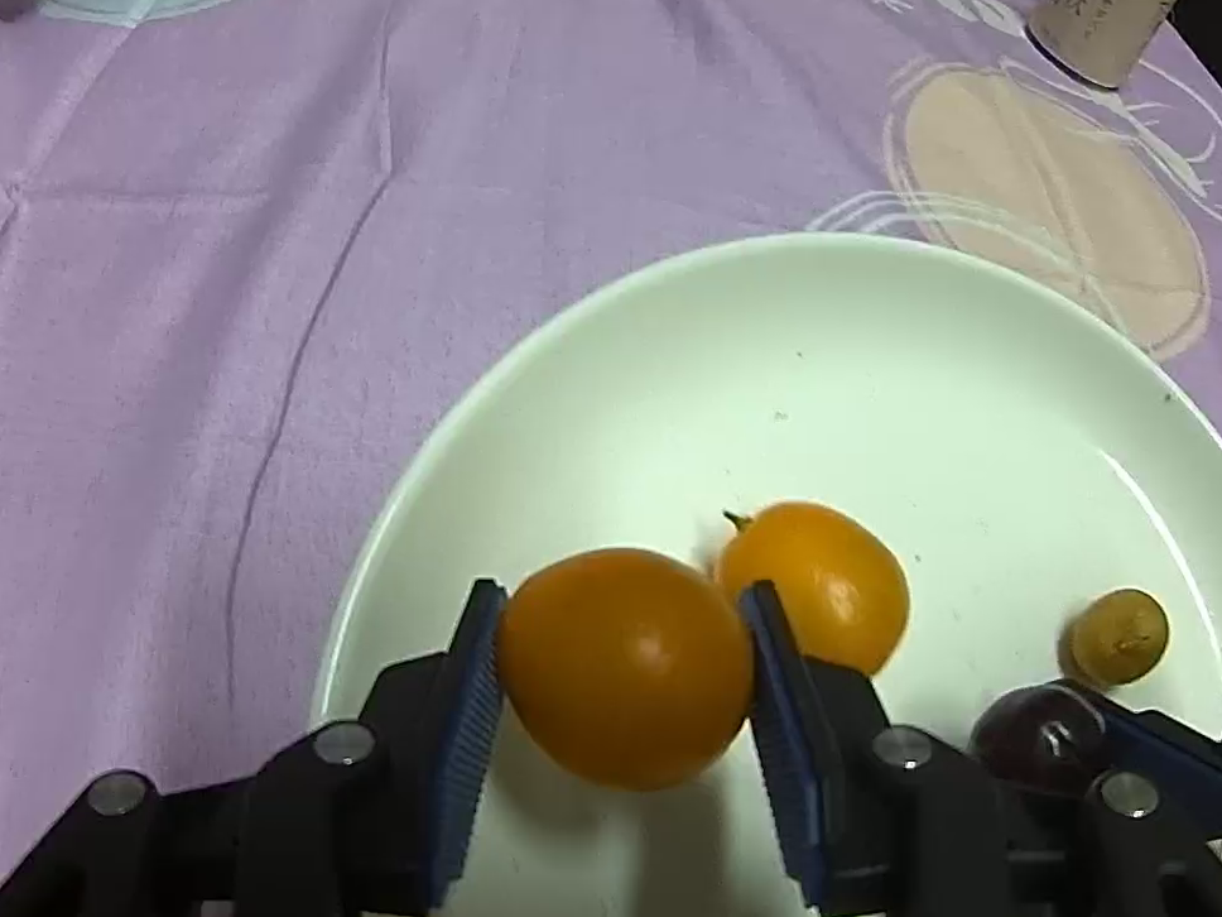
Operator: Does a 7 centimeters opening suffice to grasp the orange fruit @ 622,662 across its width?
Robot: yes
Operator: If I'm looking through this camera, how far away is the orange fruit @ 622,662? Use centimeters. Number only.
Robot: 9.5
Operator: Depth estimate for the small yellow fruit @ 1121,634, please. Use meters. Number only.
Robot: 0.153
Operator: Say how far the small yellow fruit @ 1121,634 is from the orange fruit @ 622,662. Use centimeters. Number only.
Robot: 13.6
